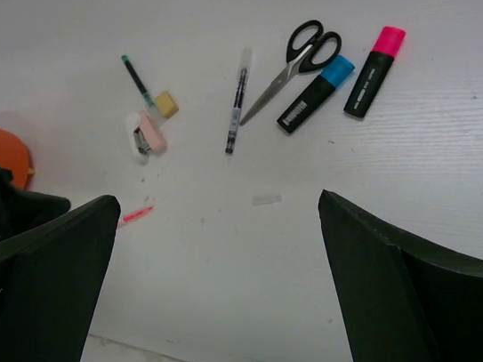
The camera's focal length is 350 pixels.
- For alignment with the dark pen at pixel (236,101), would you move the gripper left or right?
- In this image, the dark pen at pixel (236,101) sits on the gripper's right.
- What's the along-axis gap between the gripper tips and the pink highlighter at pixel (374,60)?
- The remaining forward travel before the fingers are even with the pink highlighter at pixel (374,60) is 0.243 m.
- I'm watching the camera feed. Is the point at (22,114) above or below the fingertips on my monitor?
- In the image, the point at (22,114) is above the fingertips.
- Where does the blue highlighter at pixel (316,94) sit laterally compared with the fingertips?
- Laterally, the blue highlighter at pixel (316,94) lies away from the gripper tips by 0.103 m to the right.
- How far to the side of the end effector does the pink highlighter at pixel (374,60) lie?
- Centering the tool tip on the pink highlighter at pixel (374,60) calls for a sideways translation of 0.163 m to the right.
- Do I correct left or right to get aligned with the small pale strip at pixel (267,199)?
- To reach the small pale strip at pixel (267,199), the hand has to go right.
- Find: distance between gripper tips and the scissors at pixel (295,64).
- Measured from the fingertips, the scissors at pixel (295,64) are 0.318 m away.
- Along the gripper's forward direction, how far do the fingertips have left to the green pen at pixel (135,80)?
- The forward offset of the green pen at pixel (135,80) from the gripper's fingertips along the gripper's pointing direction is 0.335 m.
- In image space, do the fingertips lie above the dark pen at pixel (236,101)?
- No.
